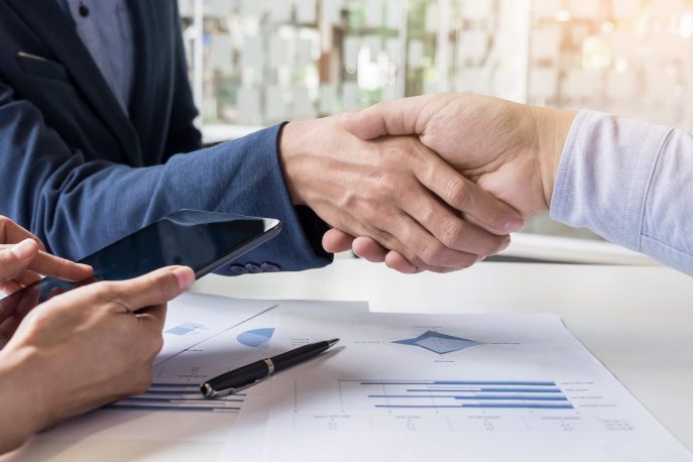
1. How far away does the black pen at (x=261, y=369) sit from the point where this was shot (cm)? Number only.
81.1
2. Checking: how far is the paper sheet at (x=195, y=366) from my camera right now (cm)? Number only.
83.8
3. distance from the black pen at (x=261, y=369) to the paper sheet at (x=195, y=366) (cm)? Number only.
5.9
4. Straight-line distance, the pen clip at (x=227, y=390) to the black tablet at (x=116, y=264) (cm)? Number only.
16.6
5. Give me the range from the camera to the black tablet at (x=116, y=264). (in cm) Number only.
88.9
6. Tell me if the pen clip at (x=227, y=390) is beyond 100 centimeters from the camera. True or false?
false
7. how far is the surface at (x=17, y=149) from the surface at (x=353, y=160) in real life
(in cm) Number only.
36.0
8. Pick the farther one: the surface at (x=171, y=392) or the surface at (x=17, y=149).
surface at (x=17, y=149)
